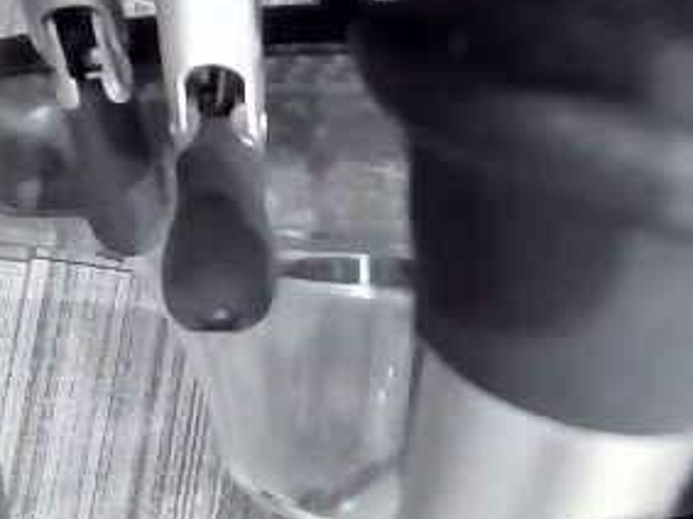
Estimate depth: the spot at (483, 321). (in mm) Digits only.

54

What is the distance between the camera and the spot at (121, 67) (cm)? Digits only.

11.0

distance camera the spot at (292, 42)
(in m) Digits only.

0.107

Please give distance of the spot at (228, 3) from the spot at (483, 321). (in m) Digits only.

0.066

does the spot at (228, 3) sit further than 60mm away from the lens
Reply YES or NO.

YES

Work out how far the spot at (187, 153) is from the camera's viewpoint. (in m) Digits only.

0.104

